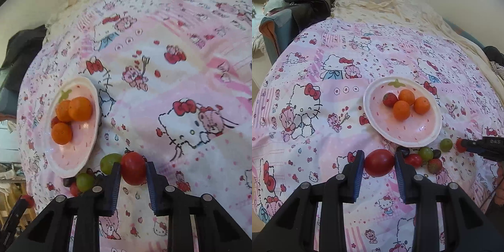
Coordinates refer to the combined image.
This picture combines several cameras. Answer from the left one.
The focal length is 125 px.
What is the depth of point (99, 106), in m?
0.17
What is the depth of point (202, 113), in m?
0.10
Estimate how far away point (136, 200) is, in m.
0.13
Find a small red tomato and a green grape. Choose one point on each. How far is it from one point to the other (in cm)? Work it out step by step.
Small red tomato: pixel (133, 168), depth ~ 11.9 cm
Green grape: pixel (109, 162), depth ~ 14.6 cm
Difference in the image plane ~ 2.9 cm
Depth difference = 14.6 - 11.9 = 2.7 cm
Straight-line distance = sqrt(difference in the image plane**2 + depth difference**2) = sqrt(2.9**2 + 2.7**2) = 4.0 cm
